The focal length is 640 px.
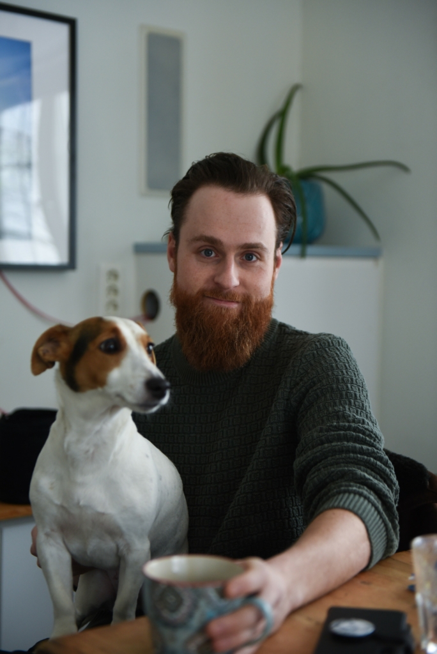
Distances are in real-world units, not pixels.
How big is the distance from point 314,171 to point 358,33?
1.64ft

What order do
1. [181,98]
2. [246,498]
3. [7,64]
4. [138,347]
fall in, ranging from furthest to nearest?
[181,98] > [7,64] > [246,498] > [138,347]

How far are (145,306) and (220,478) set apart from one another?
3.86 feet

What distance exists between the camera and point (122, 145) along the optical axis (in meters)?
2.20

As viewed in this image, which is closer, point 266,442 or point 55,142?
point 266,442

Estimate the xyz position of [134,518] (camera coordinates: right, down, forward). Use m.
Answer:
(-0.11, 0.26, 0.87)

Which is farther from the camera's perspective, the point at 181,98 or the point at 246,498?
the point at 181,98

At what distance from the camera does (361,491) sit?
0.79 meters

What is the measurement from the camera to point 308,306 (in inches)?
83.7

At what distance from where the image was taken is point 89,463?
855 millimetres

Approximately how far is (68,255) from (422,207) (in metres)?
1.15

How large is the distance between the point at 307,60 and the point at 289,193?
148 centimetres

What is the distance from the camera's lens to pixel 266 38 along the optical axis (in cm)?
243

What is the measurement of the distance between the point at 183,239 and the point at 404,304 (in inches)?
45.2

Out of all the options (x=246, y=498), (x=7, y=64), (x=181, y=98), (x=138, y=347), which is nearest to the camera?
(x=138, y=347)

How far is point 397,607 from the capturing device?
27.3 inches

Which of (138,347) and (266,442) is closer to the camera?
(138,347)

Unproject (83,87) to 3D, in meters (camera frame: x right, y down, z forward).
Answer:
(-0.44, -0.79, 2.11)

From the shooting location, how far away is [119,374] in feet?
2.72

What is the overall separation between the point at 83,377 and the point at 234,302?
1.34 ft

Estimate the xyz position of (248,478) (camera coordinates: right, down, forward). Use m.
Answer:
(0.05, 0.25, 1.04)

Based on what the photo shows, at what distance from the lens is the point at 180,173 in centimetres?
231

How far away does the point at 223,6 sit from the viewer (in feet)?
7.67
